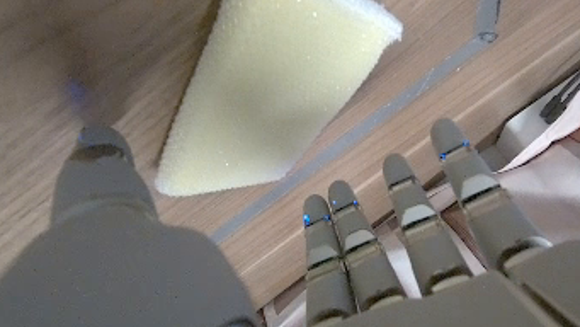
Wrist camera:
which of the sponge at (267, 82) and the point at (325, 138) does the camera see from farther away
If it isn't there, say 'absent'.
the point at (325, 138)

Estimate the camera's range to the point at (305, 155). Give it in cm.
24.5 cm

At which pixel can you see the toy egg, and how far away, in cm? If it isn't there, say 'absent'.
absent

